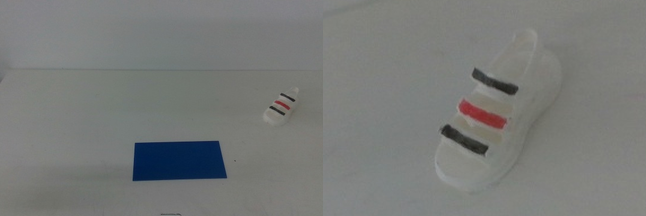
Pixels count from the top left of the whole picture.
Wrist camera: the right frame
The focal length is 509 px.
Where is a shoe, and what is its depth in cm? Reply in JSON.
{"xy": [498, 110], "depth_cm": 34.8}
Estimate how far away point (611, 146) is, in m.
0.358
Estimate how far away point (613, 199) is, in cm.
33.6
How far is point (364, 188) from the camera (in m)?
0.393
